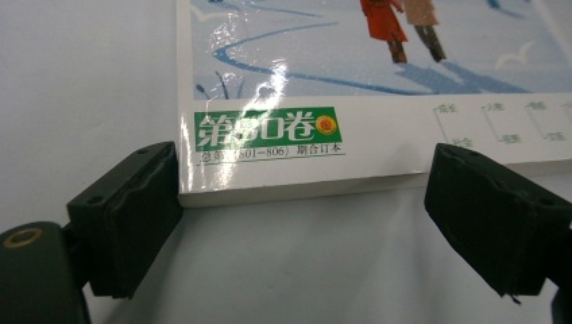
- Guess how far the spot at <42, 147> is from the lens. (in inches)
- Somewhere near 3.9 inches.
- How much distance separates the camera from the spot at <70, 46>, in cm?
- About 11.5 centimetres from the camera.
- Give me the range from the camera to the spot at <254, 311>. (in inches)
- I'd estimate 3.7 inches.
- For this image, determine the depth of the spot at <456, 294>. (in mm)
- The depth is 107 millimetres.
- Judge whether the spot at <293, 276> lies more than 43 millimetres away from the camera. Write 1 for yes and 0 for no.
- 1
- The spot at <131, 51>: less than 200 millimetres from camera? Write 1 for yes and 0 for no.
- 1
